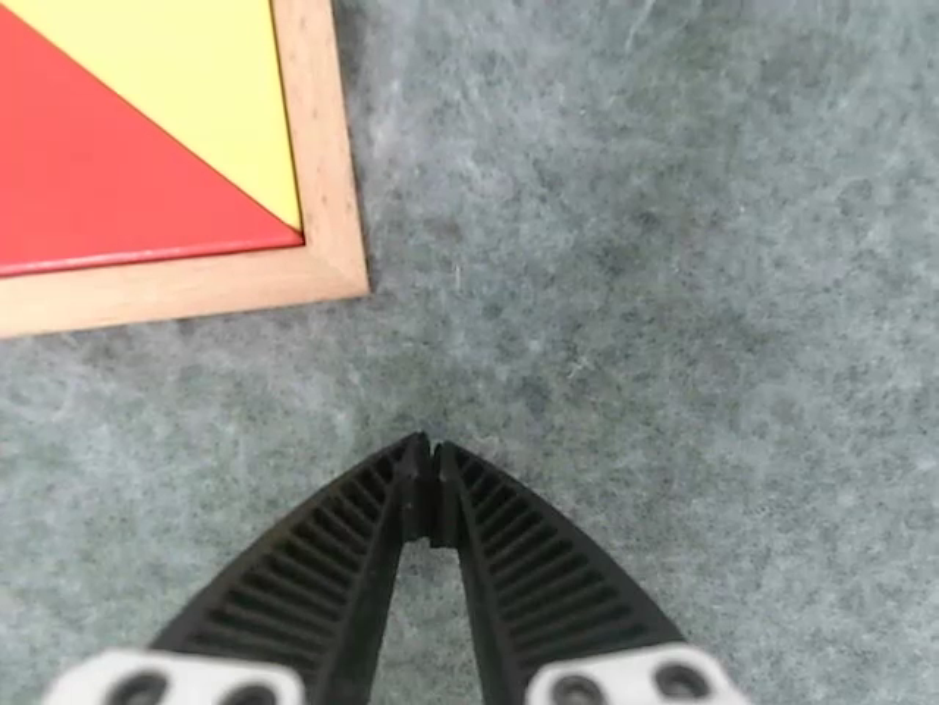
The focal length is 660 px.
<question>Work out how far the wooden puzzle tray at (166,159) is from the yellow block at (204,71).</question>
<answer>1.6 centimeters</answer>
